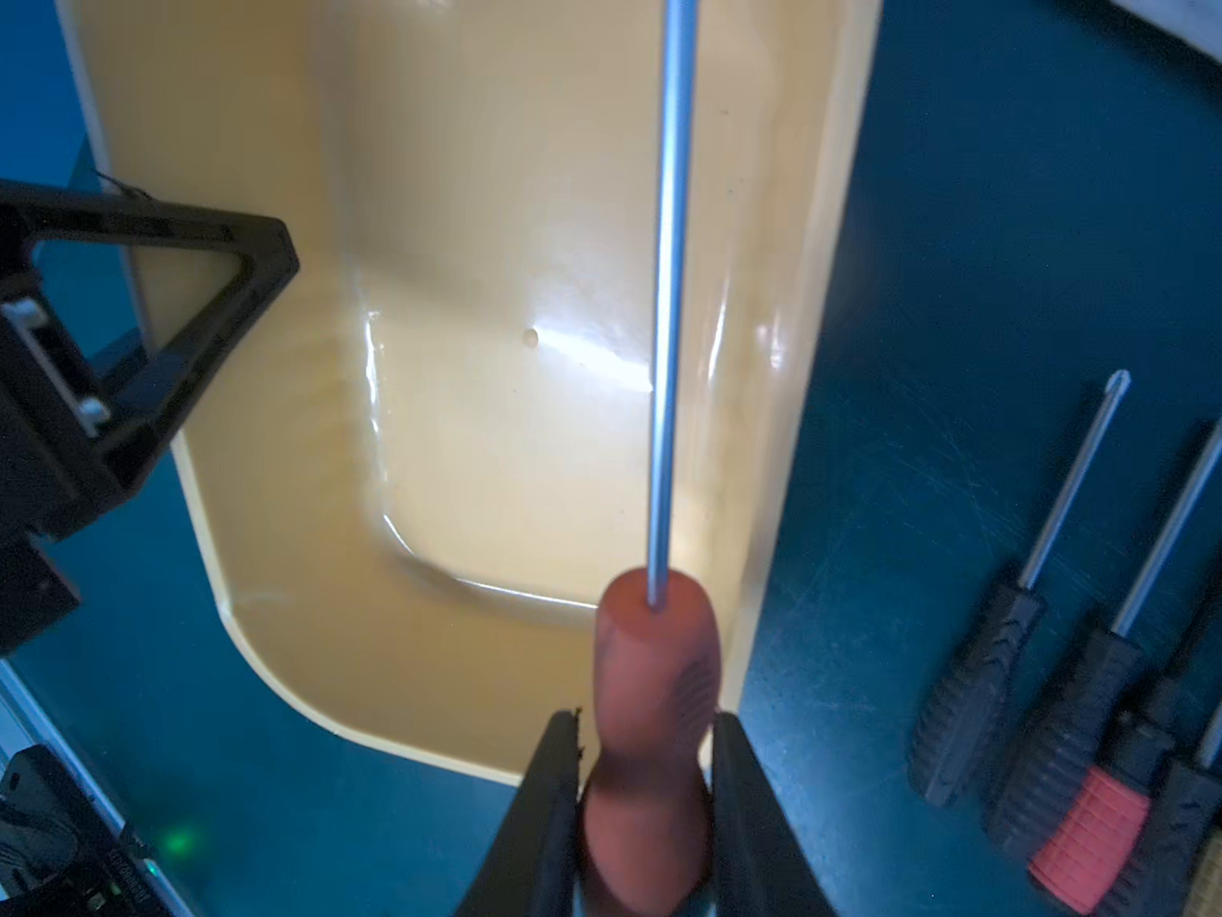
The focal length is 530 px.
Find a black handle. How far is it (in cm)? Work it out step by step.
Location: (959, 717)
Opposite edges: (920, 795), (1030, 591)
Apparent span = √((1030 − 920)² + (795 − 591)²) = 232 px
Physical span ≈ 7.4 cm
Distance from the camera = focal length × physical span / apparent span = 530 × 7.4 / 232 = 16.9 cm
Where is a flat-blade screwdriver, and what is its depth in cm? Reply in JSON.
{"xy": [1155, 862], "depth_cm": 16.1}
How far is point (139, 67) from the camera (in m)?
0.136
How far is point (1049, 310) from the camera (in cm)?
17.6
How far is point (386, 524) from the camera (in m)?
0.217
